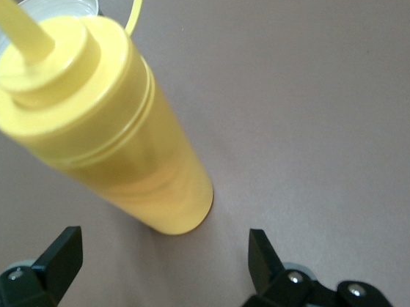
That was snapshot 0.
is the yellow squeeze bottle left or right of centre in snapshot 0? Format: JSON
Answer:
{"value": "left"}
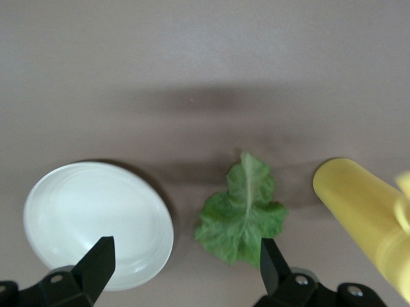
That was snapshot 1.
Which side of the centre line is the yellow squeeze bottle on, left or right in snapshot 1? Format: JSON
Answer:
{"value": "right"}
